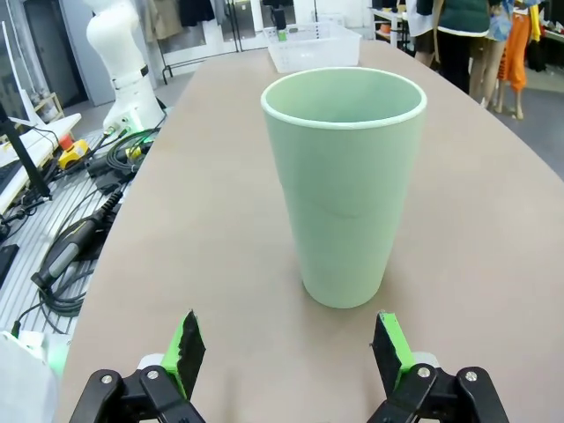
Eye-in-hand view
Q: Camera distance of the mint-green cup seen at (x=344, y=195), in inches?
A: 6.0in
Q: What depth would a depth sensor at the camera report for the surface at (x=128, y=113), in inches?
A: 30.7in
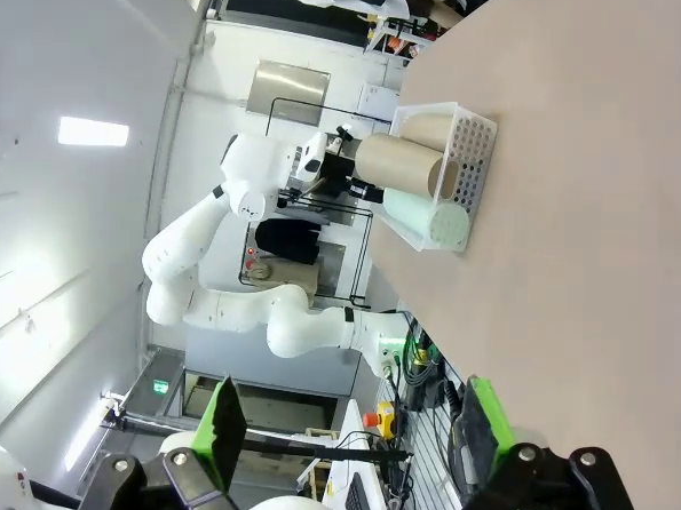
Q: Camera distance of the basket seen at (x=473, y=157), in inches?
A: 21.2in
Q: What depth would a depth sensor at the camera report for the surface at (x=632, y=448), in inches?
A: 8.8in
